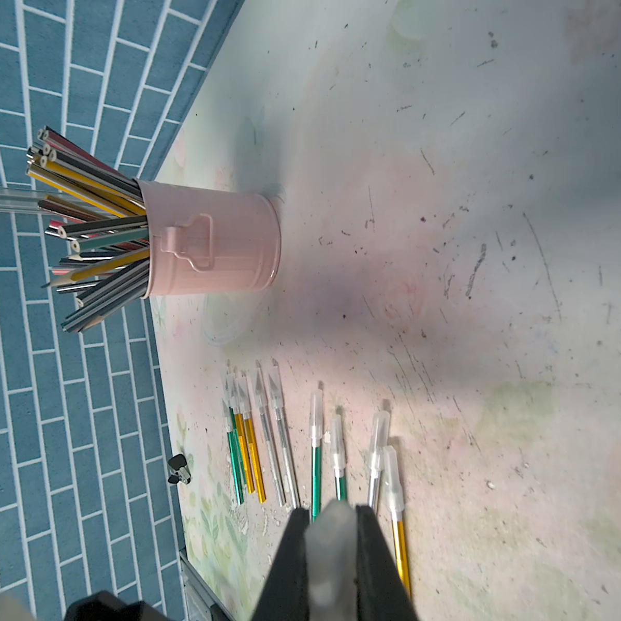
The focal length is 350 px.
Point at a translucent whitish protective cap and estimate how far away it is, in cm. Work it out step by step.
Position in the image: (380, 425)
Edges: (375, 476), (382, 410)
Size in pixels = √((382 - 375)² + (476 - 410)²) = 66 px
Real size ≈ 4.8 cm
Distance = focal length × real size / size in pixels = 350 × 4.8 / 66 = 25.5 cm
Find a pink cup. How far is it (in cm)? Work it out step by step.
Position in the image: (214, 231)
Edges: (151, 238), (279, 231)
Size in pixels = √((279 - 151)² + (238 - 231)²) = 128 px
Real size ≈ 11.3 cm
Distance = focal length × real size / size in pixels = 350 × 11.3 / 128 = 30.9 cm
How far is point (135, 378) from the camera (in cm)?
74.8
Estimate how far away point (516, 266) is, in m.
0.176
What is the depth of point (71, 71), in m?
0.418
